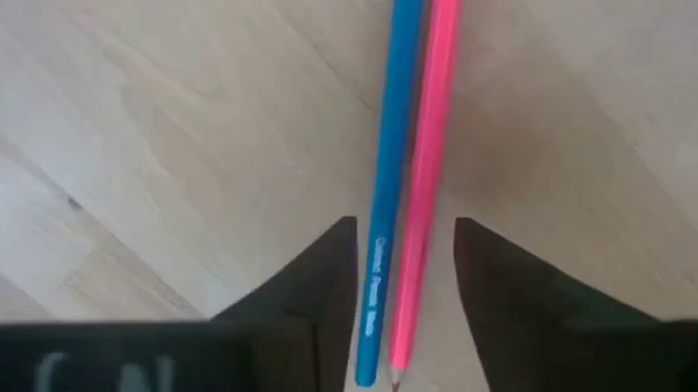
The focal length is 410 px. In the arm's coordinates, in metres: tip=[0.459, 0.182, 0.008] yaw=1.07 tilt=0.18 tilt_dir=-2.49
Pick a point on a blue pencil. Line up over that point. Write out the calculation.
Blue pencil: pixel (392, 147)
Going straight down, the gripper lands at: (413, 240)
Error right in the picture ≈ -0.005 m
Error up in the picture ≈ 0.026 m
Picture right, in the arm's axes = (cos(yaw), sin(yaw)) = (cos(1.07), sin(1.07)) = (0.480, 0.877)
Picture up, in the arm's axes = (-sin(yaw), cos(yaw)) = (-0.877, 0.480)
Move = error right · picture right + error up · picture up = -0.005 · (0.480, 0.877) + 0.026 · (-0.877, 0.480) = (-0.025, 0.008) m
Goal = tip + move = (0.459, 0.182) + (-0.025, 0.008) = (0.434, 0.190) m
Distance to move = √((-0.025)² + 0.008²) = 0.026 m
Lined up before the move (within 0.02 m)? 0.026 ≥ 0.02, so no
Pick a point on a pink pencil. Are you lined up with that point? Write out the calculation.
Pink pencil: pixel (435, 147)
Going straight down, the gripper lands at: (413, 240)
Error right in the picture ≈ 0.005 m
Error up in the picture ≈ 0.026 m
Picture right, in the arm's axes = (cos(yaw), sin(yaw)) = (cos(1.07), sin(1.07)) = (0.480, 0.877)
Picture up, in the arm's axes = (-sin(yaw), cos(yaw)) = (-0.877, 0.480)
Move = error right · picture right + error up · picture up = 0.005 · (0.480, 0.877) + 0.026 · (-0.877, 0.480) = (-0.020, 0.017) m
Goal = tip + move = (0.459, 0.182) + (-0.020, 0.017) = (0.439, 0.199) m
Distance to move = √((-0.020)² + 0.017²) = 0.026 m
Lined up (within 0.02 m)? 0.026 ≥ 0.02, so no
